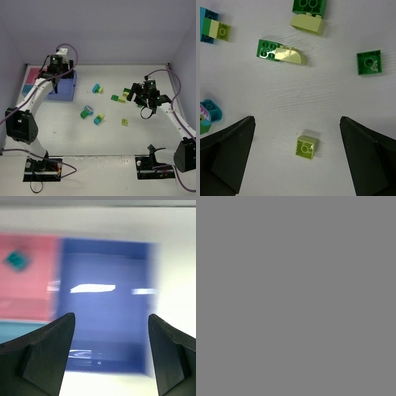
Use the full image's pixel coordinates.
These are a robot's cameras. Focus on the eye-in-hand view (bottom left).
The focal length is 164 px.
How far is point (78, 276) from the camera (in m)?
0.34
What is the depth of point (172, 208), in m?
0.36
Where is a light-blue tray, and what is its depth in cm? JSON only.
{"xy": [5, 331], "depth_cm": 32.9}
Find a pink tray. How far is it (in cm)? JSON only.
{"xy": [22, 287], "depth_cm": 33.7}
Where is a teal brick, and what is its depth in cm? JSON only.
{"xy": [17, 259], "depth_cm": 33.8}
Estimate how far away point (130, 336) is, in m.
0.33
